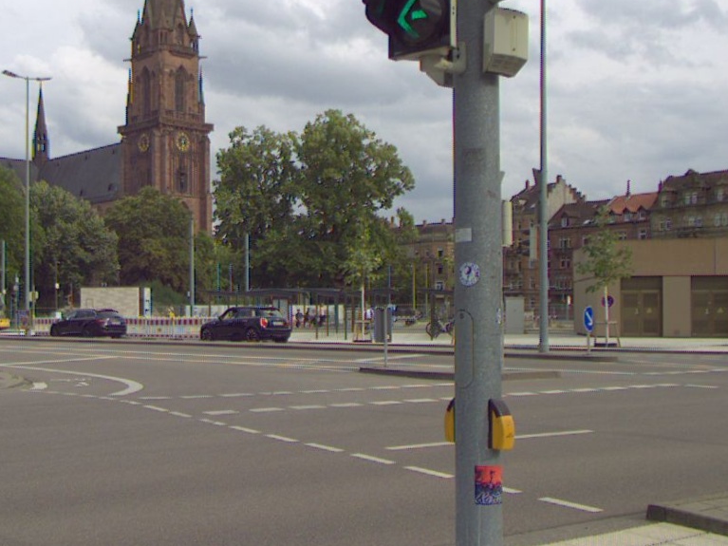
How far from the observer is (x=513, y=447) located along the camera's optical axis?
9.27 metres

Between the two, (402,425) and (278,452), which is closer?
(278,452)

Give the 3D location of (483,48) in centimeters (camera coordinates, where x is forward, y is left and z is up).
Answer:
(377, -43, 82)

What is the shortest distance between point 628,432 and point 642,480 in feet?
9.40

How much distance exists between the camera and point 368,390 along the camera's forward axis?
13.9 meters

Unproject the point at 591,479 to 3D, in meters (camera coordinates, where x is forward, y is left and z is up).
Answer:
(7.87, -1.72, -1.55)

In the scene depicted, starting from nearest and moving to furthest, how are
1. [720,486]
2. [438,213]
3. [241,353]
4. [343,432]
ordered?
1. [438,213]
2. [720,486]
3. [343,432]
4. [241,353]

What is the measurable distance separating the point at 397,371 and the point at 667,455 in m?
9.01

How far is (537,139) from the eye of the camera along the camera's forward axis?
25.7 m

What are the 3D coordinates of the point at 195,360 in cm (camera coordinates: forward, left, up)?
(2252, 412, -204)

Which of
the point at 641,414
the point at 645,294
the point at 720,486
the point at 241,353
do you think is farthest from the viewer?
the point at 645,294

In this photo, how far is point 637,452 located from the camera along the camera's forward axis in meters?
9.27

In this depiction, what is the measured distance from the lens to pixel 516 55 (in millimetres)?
3707

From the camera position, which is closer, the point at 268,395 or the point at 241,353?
the point at 268,395

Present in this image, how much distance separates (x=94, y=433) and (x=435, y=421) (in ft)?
19.0

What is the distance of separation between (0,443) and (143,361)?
14.6 m

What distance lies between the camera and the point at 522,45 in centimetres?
384

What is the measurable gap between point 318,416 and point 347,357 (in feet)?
39.2

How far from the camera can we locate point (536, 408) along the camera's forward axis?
12386mm

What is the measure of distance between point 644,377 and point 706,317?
33698 millimetres

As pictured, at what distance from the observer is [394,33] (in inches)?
146

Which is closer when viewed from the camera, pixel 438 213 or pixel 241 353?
pixel 438 213

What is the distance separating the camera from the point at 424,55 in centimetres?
375
